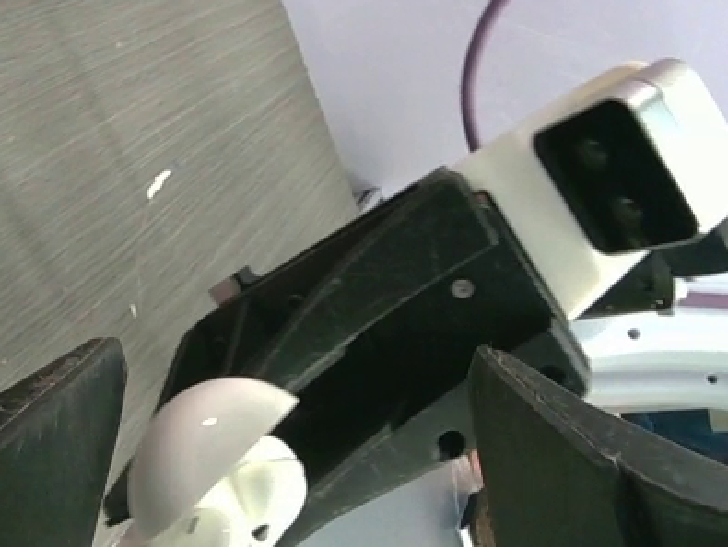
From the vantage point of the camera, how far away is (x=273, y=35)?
2.117ft

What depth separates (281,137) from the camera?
2.064ft

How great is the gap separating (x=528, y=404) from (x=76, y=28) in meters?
0.401

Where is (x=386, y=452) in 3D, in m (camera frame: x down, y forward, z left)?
(0.046, 0.188, -0.006)

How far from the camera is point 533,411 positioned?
111mm

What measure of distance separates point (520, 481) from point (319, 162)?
59.4cm

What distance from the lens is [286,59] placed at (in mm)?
660

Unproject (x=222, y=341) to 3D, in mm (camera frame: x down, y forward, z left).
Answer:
(21, 222, 44)

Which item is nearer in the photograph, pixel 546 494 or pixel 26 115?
pixel 546 494

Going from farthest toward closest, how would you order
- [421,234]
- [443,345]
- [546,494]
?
[443,345] → [421,234] → [546,494]

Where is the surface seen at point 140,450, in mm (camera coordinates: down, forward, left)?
(35, 140, 44)

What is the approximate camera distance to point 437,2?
26.78 inches

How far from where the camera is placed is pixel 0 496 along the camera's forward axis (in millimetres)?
85

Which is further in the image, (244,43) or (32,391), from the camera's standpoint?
(244,43)

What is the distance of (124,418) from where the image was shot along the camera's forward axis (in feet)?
1.335

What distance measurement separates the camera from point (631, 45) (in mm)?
653

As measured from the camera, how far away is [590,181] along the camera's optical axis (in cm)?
19.8

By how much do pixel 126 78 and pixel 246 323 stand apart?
30.6cm

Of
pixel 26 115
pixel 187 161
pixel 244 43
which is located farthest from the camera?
pixel 244 43

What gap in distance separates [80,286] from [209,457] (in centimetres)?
28.7

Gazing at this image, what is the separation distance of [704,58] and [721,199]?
0.533 m

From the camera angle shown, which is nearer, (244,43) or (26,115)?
(26,115)

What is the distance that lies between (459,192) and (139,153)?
31.8 centimetres
